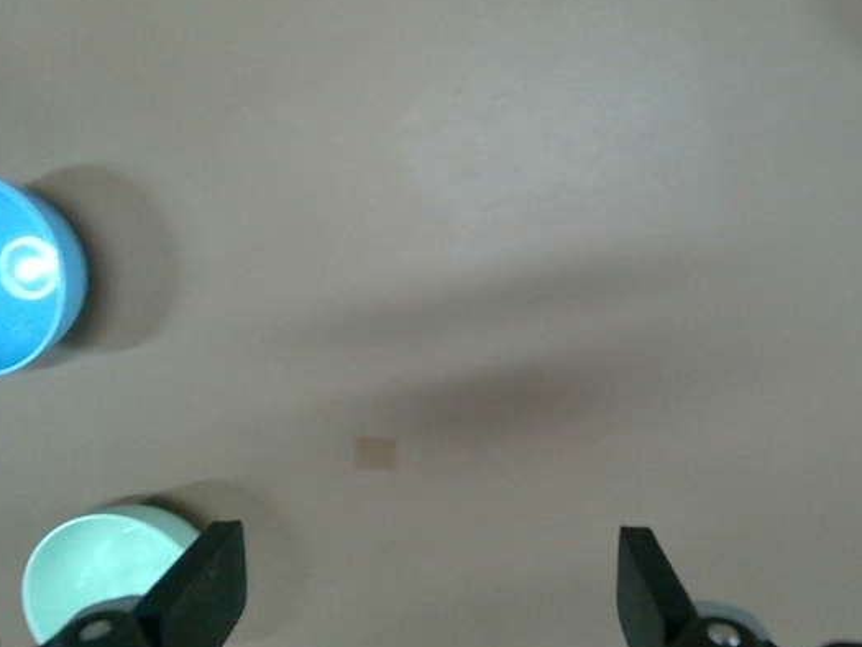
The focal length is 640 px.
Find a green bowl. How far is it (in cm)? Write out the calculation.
Pixel: (100, 570)
Edges: (21, 598), (184, 520)
Size in the image = sqrt((184 - 21)**2 + (598 - 520)**2) = 181 px
True size ~ 13.2 cm
Distance from the camera = focal length * true size / size in the image = 640 * 13.2 / 181 = 46.7 cm
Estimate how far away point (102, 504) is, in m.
0.49
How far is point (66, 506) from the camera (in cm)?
49.2
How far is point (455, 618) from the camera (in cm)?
48.2
